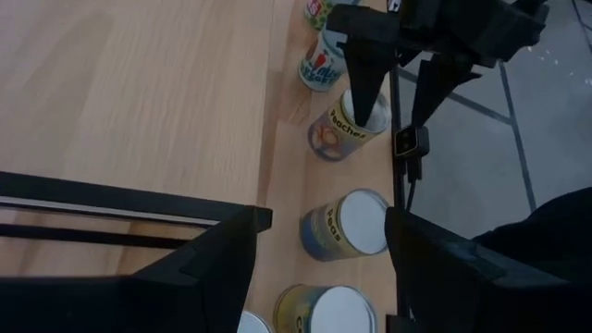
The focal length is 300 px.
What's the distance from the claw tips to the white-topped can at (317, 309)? The fingertips are 18.1cm from the white-topped can at (317, 309).
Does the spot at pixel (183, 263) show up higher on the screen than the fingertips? No.
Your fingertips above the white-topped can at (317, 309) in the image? Yes.
